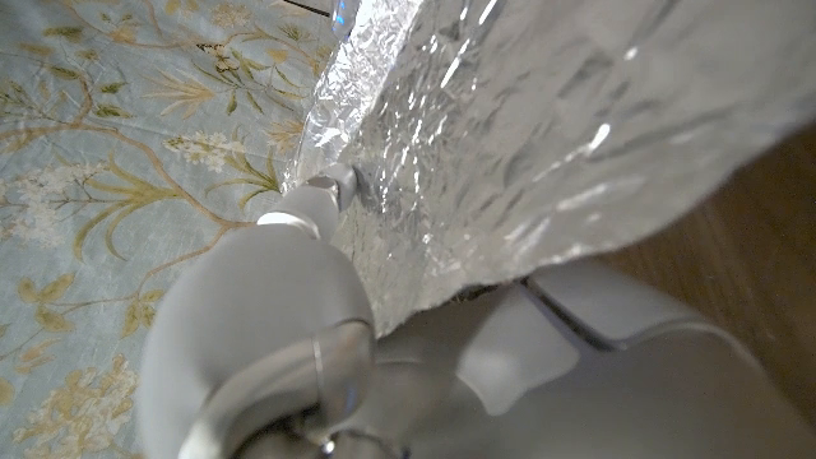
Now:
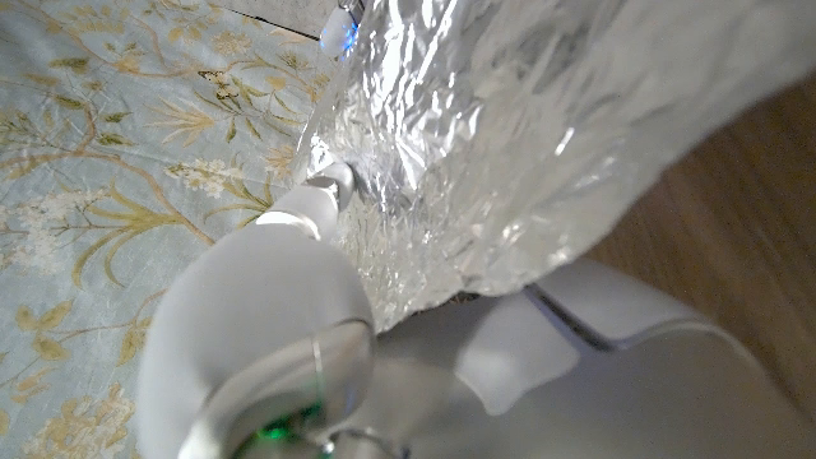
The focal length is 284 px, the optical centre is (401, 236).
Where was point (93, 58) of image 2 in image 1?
[88, 27]
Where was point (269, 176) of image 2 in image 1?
[272, 150]
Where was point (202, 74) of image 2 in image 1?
[200, 47]
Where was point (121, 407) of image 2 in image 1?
[126, 379]
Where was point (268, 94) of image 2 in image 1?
[269, 68]
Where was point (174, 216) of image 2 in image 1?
[174, 190]
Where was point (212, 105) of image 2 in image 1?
[211, 77]
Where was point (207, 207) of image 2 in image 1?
[208, 181]
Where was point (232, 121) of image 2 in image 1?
[233, 94]
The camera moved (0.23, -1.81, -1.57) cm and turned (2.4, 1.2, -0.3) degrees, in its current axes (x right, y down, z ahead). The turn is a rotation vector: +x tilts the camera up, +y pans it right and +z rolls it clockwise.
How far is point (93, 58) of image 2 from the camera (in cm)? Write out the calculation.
Same point in image 1: (88, 27)
Lens distortion: small, but non-square pixels can throw off triangulation
Depth by eye ≈ 49.3 cm
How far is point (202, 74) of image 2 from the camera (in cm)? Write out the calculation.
Same point in image 1: (200, 47)
Lens distortion: small, but non-square pixels can throw off triangulation
Depth by eye ≈ 57.5 cm
